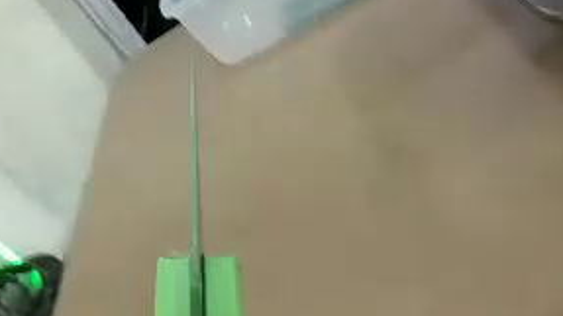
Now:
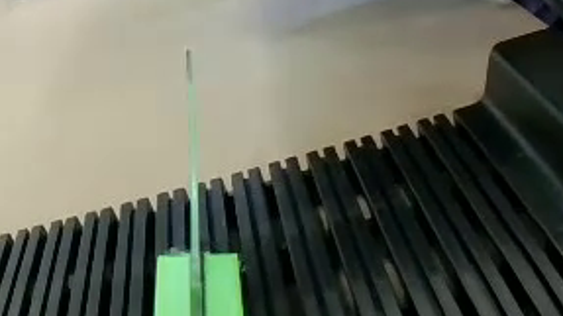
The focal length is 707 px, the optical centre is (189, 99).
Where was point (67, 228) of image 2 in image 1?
out of view
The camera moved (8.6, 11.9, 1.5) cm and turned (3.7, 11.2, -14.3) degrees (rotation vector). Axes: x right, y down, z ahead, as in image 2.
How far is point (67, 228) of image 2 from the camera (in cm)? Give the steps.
Same point in image 1: out of view, so can't triangulate
Depth by eye ~ 28.6 cm
